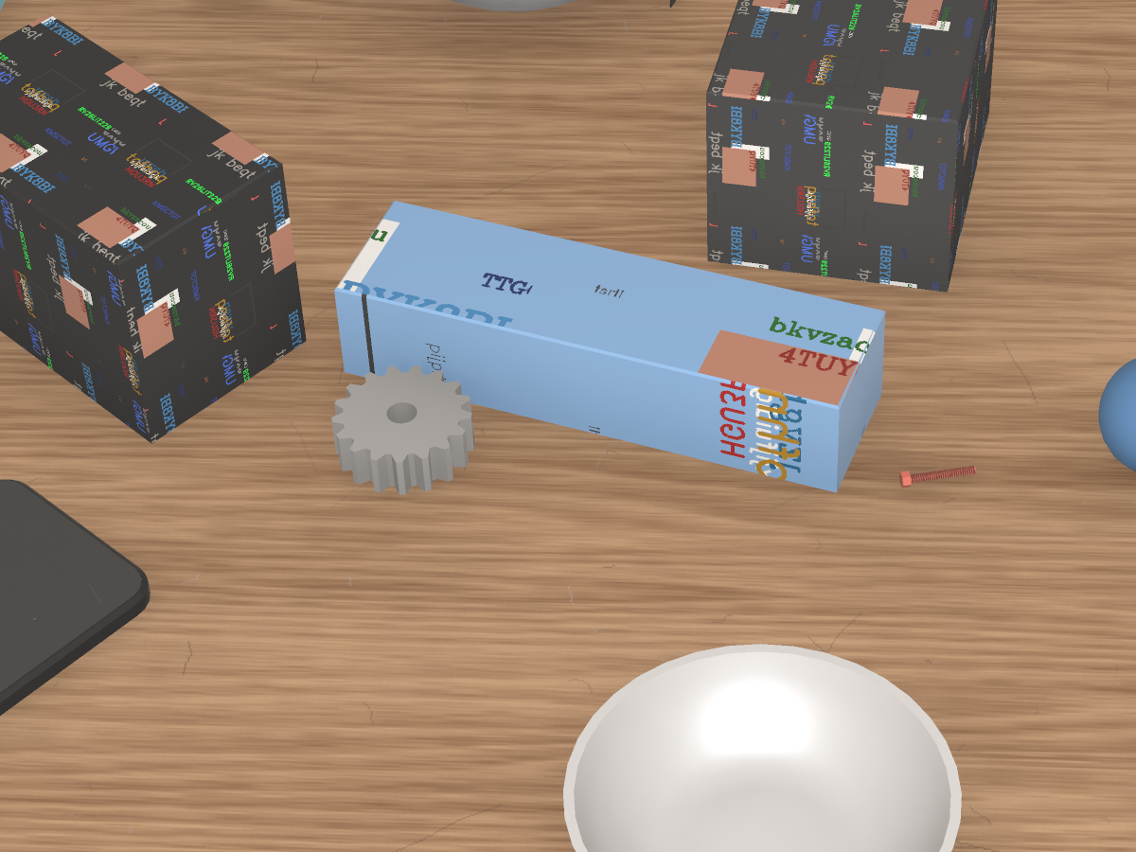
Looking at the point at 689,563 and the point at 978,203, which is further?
the point at 978,203

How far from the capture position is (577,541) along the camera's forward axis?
947 millimetres

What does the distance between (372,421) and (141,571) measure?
9.1cm

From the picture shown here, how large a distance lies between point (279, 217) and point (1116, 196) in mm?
301

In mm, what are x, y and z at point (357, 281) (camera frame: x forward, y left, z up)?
(983, 69, 48)

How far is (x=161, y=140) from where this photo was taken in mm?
975

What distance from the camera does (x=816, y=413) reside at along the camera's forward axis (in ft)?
3.070

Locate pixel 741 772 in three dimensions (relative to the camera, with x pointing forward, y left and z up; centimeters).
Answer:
(87.1, -5.1, -10.1)

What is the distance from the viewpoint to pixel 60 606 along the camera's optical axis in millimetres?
924

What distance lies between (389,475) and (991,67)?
0.918 ft

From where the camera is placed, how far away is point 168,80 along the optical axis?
3.706ft

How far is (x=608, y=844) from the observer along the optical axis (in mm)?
840

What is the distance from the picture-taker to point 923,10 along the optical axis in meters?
1.017

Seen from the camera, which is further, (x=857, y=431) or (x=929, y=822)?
(x=857, y=431)

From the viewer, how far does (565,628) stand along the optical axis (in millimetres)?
920

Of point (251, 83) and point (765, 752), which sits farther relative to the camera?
point (251, 83)

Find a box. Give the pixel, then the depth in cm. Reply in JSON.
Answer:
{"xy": [847, 136], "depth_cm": 98.8}

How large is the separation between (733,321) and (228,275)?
0.165m
